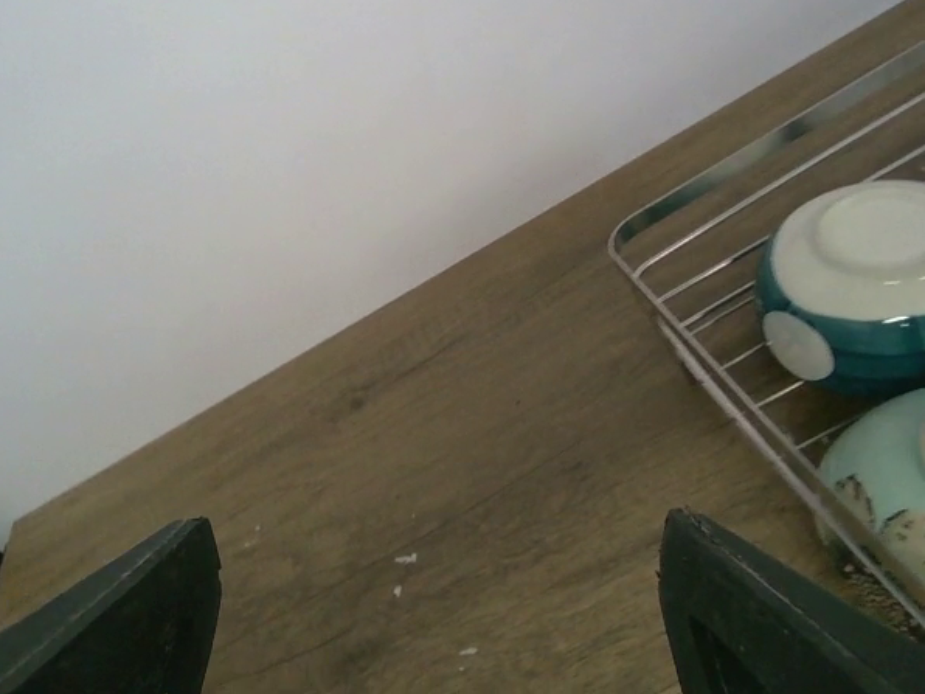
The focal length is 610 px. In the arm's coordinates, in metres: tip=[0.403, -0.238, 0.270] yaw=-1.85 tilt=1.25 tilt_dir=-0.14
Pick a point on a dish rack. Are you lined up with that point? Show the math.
Dish rack: at (792, 419)
Spot straight below the gripper: below the image
Offset right in the image ~ 0.109 m
Offset up in the image ~ 0.158 m
Image right, in the arm's axes = (cos(yaw), sin(yaw)) = (cos(-1.85), sin(-1.85)) = (-0.276, -0.961)
Image up, in the arm's axes = (-sin(yaw), cos(yaw)) = (0.961, -0.276)
Move = offset right * image right + offset up * image up = 0.109 * (-0.276, -0.961) + 0.158 * (0.961, -0.276) = (0.122, -0.148) m
Goal = tip + move = (0.403, -0.238) + (0.122, -0.148) = (0.525, -0.386) m
Distance to move = sqrt(0.122**2 + (-0.148)**2) = 0.192 m
Lined up (within 0.02 m)? 0.192 >= 0.02, so no
